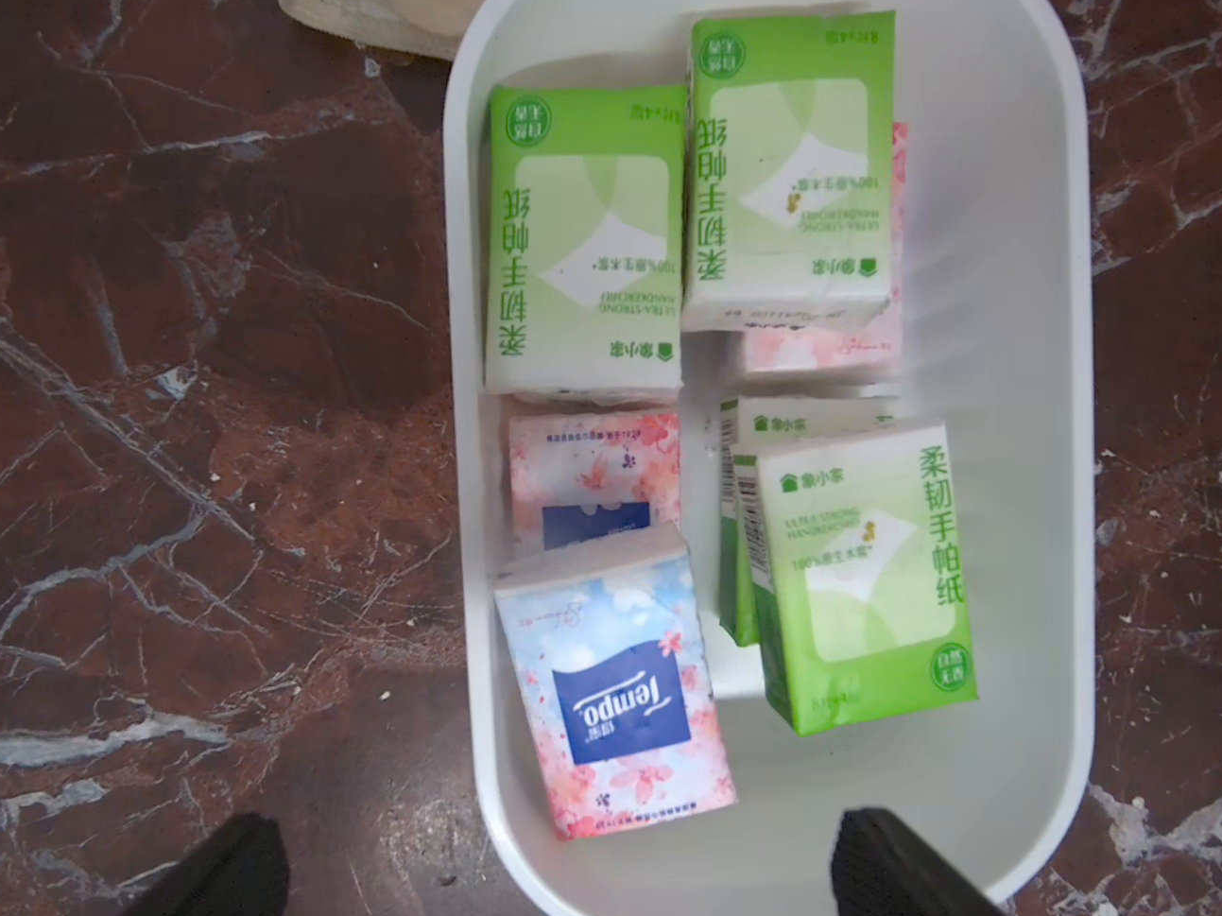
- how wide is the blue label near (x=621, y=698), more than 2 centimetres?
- yes
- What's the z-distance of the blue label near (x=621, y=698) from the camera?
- Estimated at 0.170 metres.
